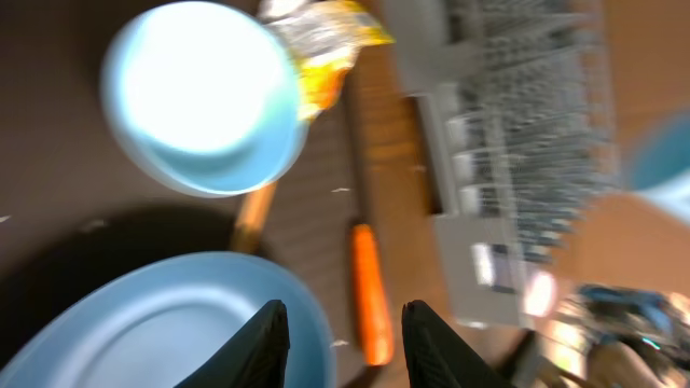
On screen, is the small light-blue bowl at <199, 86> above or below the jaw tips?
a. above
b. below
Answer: a
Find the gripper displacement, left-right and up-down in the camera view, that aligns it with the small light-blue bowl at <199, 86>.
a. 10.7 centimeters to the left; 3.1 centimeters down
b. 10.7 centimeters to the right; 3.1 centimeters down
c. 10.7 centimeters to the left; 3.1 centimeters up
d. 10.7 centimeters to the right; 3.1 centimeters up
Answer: c
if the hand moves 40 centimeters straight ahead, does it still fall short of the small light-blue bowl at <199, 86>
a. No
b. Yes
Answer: a
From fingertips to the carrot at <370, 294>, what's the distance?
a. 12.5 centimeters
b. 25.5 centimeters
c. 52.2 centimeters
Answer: b
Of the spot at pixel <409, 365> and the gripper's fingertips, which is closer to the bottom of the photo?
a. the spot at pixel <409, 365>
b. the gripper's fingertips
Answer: a
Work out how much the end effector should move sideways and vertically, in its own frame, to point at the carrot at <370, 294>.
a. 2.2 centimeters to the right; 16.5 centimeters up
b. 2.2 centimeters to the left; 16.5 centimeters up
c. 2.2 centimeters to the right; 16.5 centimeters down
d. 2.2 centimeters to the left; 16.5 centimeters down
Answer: c
